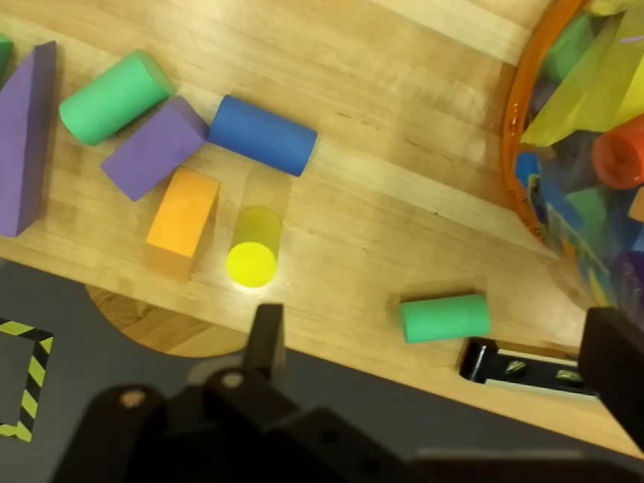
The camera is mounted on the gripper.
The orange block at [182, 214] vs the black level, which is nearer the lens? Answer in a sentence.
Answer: In this photo, of the orange block at [182, 214] and the black level, the one closer to the camera is the orange block.
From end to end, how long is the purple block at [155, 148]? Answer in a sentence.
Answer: Measured end to end, the purple block at [155, 148] is approximately 3.2 inches.
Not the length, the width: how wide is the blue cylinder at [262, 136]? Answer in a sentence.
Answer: The blue cylinder at [262, 136] is approximately 1.4 inches in width.
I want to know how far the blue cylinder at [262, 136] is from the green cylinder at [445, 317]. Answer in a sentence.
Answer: The straight-line distance between the blue cylinder at [262, 136] and the green cylinder at [445, 317] is 8.6 inches.
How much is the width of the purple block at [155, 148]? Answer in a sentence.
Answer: The physical width of the purple block at [155, 148] comes out to 1.5 inches.
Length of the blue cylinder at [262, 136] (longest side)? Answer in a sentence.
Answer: Judging from the image, the blue cylinder at [262, 136] is about 2.9 inches long.
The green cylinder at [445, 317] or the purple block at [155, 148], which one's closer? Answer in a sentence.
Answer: In the depth comparison of the purple block at [155, 148] and the green cylinder at [445, 317], the closer one is the purple block.
